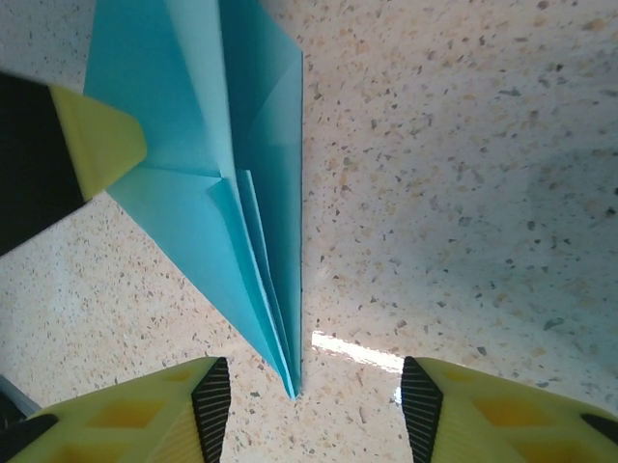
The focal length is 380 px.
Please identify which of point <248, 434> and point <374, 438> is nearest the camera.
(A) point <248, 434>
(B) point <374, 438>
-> B
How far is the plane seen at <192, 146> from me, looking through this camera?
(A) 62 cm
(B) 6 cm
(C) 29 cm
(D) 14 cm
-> D
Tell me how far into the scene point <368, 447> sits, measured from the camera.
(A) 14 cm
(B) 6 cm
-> A
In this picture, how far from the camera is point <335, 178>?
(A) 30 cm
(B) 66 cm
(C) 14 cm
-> C
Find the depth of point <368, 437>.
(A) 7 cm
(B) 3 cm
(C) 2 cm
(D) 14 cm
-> D
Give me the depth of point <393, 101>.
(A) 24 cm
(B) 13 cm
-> B
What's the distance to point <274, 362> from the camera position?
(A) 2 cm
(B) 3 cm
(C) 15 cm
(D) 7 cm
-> C
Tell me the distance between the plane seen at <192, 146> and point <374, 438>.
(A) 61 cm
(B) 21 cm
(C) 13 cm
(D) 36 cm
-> C
